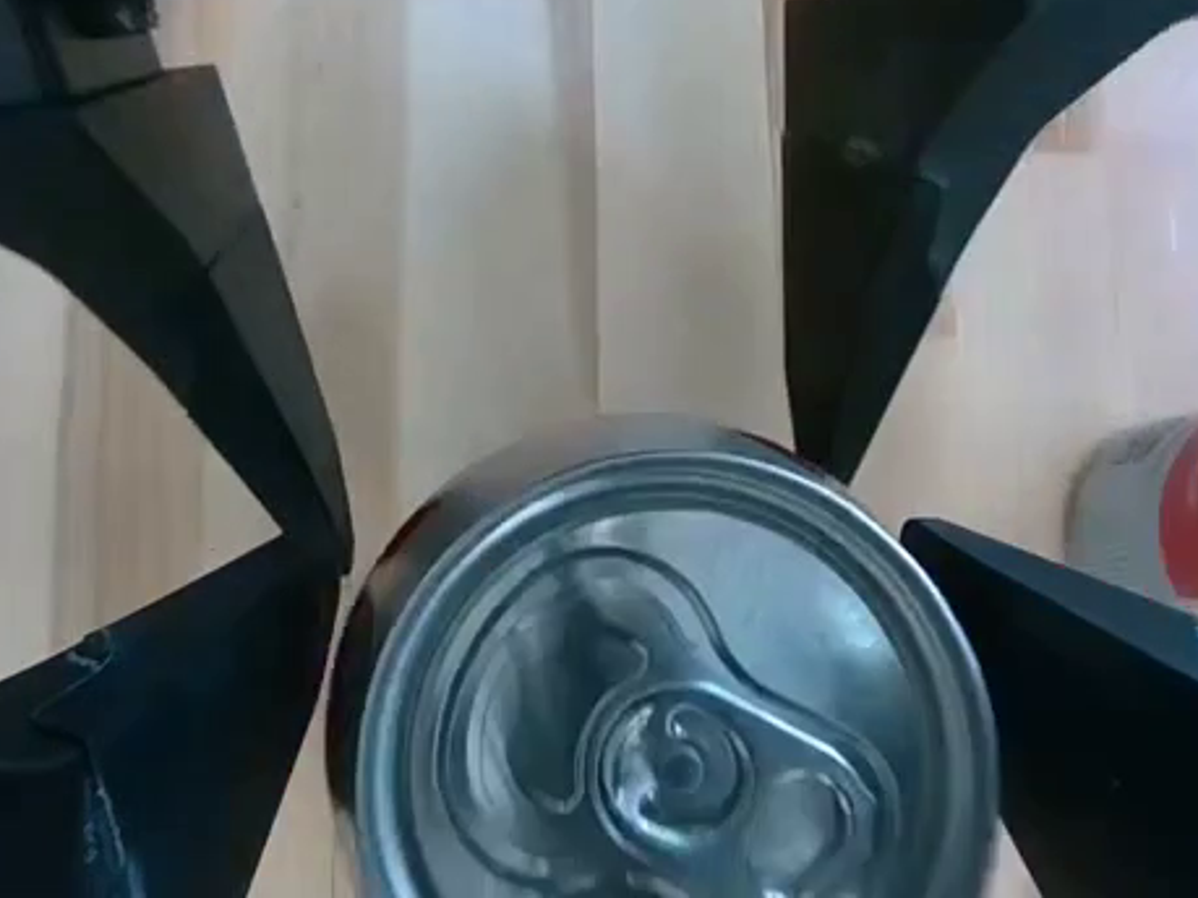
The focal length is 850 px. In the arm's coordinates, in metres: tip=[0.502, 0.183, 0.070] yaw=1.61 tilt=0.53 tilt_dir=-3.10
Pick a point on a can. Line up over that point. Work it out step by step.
Can: pixel (659, 706)
Where the gripper would land: (637, 569)
Offset right in the image ≈ 0.000 m
Offset up in the image ≈ -0.012 m
Image right, in the arm's axes = (cos(yaw), sin(yaw)) = (cos(1.61), sin(1.61)) = (-0.039, 0.999)
Image up, in the arm's axes = (-sin(yaw), cos(yaw)) = (-0.999, -0.039)
Move = offset right × image right + offset up × image up = 0.000 × (-0.039, 0.999) + (-0.012) × (-0.999, -0.039) = (0.012, 0.000) m
New position = tip + move = (0.502, 0.183) + (0.012, 0.000) = (0.514, 0.183) m
Length of the move = √(0.012² + 0.000²) = 0.012 m
Lined up already (within 0.02 m)? 0.012 < 0.02, so yes
